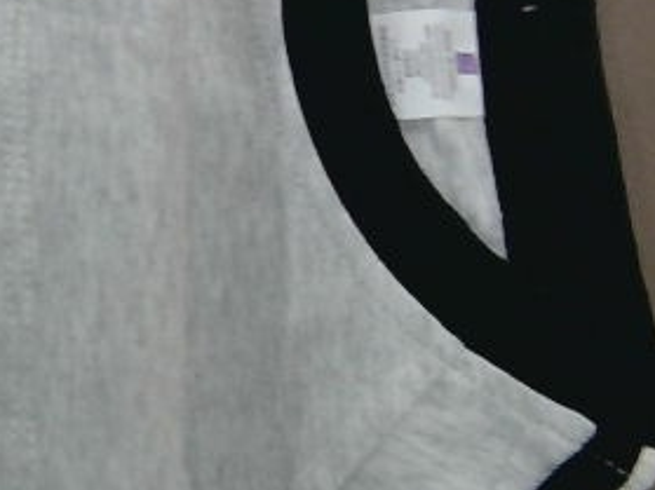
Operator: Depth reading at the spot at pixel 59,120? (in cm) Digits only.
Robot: 23.2
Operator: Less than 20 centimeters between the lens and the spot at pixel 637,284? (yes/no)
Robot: no
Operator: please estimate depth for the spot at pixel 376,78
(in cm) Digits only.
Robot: 24.9
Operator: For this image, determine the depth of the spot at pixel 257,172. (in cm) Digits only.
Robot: 24.2
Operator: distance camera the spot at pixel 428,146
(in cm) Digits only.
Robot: 25.1
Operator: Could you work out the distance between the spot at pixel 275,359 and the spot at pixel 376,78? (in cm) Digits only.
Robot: 6.8
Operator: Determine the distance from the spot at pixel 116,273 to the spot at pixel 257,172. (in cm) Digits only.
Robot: 4.2
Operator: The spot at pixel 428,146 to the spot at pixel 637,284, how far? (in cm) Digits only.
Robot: 5.6
